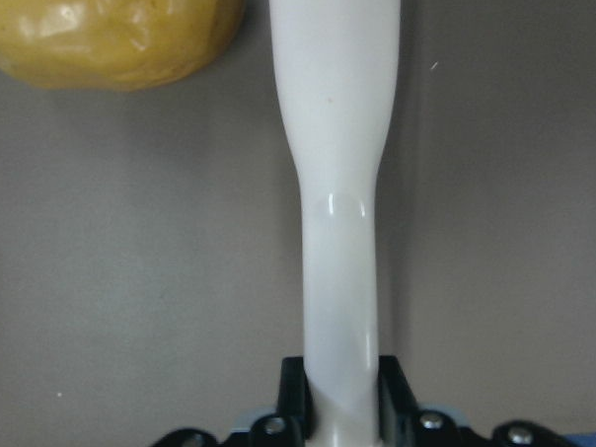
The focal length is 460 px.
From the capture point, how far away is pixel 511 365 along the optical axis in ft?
0.739

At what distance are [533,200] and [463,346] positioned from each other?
3.03 inches

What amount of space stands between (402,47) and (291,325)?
132mm

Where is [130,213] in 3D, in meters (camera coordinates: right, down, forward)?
(-0.072, -0.004, 0.197)

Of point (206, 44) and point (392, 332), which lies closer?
point (206, 44)

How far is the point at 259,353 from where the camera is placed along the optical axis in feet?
0.701

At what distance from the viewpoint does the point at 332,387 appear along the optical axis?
136mm

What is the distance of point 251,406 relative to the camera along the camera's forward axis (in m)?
0.218

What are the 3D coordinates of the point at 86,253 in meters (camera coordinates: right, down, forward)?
(-0.091, 0.013, 0.199)

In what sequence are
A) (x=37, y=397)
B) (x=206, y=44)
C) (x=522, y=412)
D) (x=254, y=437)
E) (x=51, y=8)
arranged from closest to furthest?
1. (x=254, y=437)
2. (x=51, y=8)
3. (x=206, y=44)
4. (x=37, y=397)
5. (x=522, y=412)

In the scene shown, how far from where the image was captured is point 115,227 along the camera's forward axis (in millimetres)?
198

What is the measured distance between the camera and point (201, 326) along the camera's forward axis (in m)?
0.209

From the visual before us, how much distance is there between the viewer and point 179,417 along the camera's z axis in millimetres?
216

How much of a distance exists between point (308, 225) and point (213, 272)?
0.076 meters

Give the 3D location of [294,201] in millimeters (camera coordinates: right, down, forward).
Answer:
(-2, -10, 201)

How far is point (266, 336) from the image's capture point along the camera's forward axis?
21.2cm

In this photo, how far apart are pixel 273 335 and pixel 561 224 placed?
0.145 metres

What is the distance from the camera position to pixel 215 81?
190 millimetres

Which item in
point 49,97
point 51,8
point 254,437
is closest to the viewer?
point 254,437

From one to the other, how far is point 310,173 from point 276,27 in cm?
4.7

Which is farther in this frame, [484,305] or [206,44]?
[484,305]

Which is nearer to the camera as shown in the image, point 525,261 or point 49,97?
point 49,97

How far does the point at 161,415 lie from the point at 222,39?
168 millimetres
